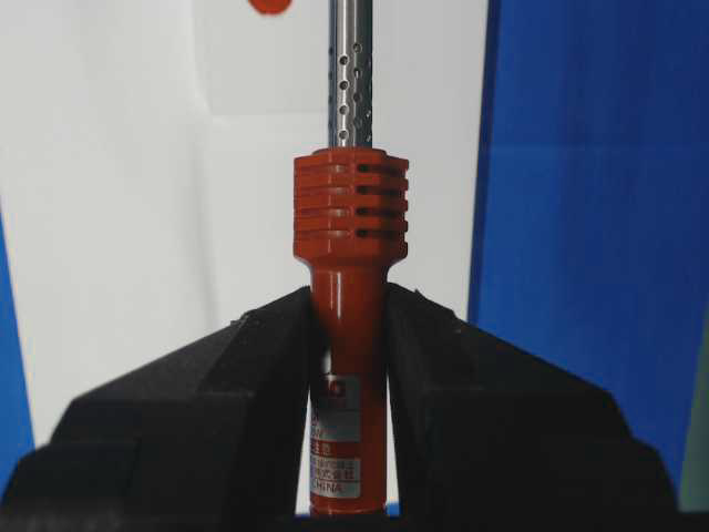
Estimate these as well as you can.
camera to pixel <316, 49> distance pls
(in centimetres) Leave out the unit. -> 31.9
What is the distance between the camera and pixel <236, 57> in centimetres? Leave out the unit. -> 31.9
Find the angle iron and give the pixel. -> Can't see any angle iron.
Point to the soldering iron. -> <348, 251>
